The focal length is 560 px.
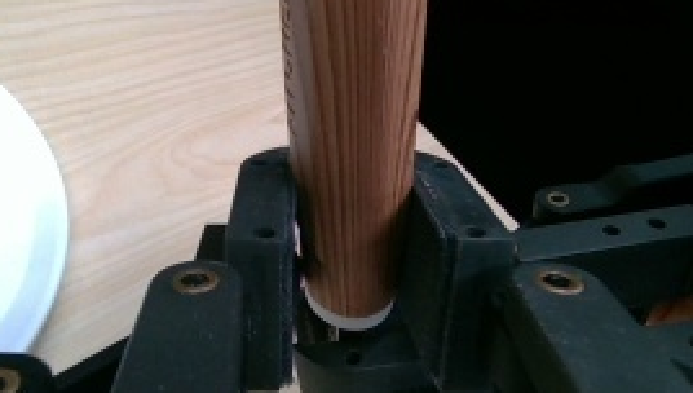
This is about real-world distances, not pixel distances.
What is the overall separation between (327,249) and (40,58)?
250mm

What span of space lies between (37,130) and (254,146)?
0.12 meters

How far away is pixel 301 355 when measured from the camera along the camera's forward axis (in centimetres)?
10.8

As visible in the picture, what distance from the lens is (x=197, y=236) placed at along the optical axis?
0.26m

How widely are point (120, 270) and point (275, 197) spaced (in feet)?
0.54

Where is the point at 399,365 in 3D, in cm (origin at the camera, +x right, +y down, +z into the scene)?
(1.0, 3.1, 10.5)

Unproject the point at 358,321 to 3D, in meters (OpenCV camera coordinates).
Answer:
(0.002, 0.022, 0.101)

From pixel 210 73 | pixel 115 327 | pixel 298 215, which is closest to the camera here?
pixel 298 215

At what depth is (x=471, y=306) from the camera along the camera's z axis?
8.3 cm

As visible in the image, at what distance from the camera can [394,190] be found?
0.09 m

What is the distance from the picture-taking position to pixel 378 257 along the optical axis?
97 mm

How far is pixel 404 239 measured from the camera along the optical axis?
9.9 centimetres

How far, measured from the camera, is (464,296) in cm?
8.2

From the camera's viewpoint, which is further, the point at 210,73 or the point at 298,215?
the point at 210,73

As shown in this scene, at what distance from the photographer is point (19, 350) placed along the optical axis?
7.00 inches

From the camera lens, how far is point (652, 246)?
0.426 feet

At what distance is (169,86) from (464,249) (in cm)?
27.5

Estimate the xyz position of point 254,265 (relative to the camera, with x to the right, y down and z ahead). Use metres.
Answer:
(-0.013, 0.010, 0.080)

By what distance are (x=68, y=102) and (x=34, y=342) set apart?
0.13m

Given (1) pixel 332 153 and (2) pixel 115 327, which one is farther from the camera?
(2) pixel 115 327

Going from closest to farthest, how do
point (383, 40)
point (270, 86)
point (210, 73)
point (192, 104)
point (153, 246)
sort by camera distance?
point (383, 40), point (153, 246), point (192, 104), point (210, 73), point (270, 86)

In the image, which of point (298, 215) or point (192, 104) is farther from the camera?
point (192, 104)

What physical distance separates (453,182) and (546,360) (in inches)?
1.58
